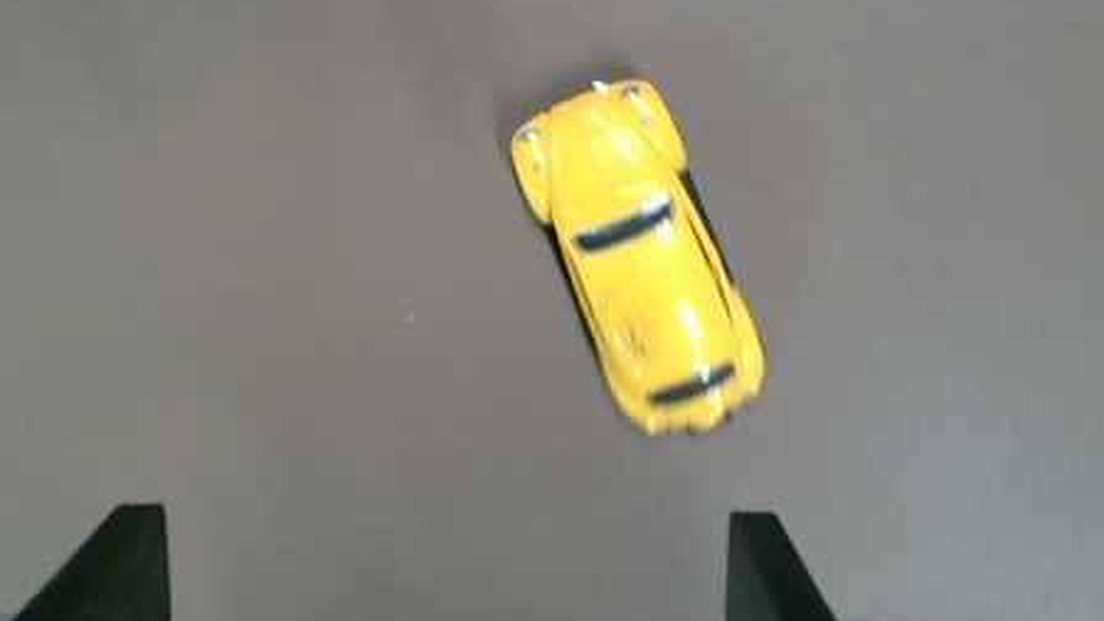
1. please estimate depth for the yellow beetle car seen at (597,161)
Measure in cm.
The depth is 25.8 centimetres.
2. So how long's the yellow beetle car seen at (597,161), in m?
I make the yellow beetle car seen at (597,161) about 0.101 metres.
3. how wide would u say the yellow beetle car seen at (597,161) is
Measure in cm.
Close to 4.2 centimetres.
